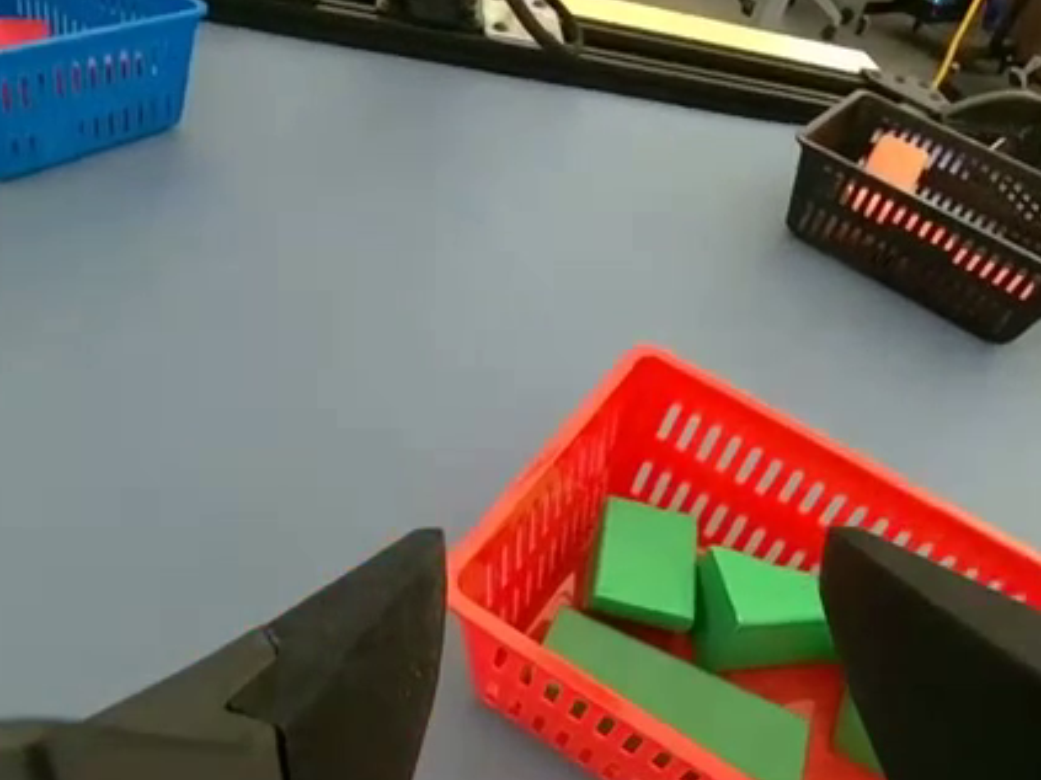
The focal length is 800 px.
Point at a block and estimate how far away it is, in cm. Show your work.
Location: (732, 722)
Edge pixels: (557, 616), (804, 764)
Size in the image = √((804 − 557)² + (764 − 616)²) = 288 px
True size ≈ 7.4 cm
Depth = focal length × true size / size in the image = 800 × 7.4 / 288 = 20.6 cm
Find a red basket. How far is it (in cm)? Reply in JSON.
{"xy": [670, 441], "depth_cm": 25.3}
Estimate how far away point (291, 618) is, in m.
0.076
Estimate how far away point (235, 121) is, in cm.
38.7
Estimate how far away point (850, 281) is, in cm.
41.3
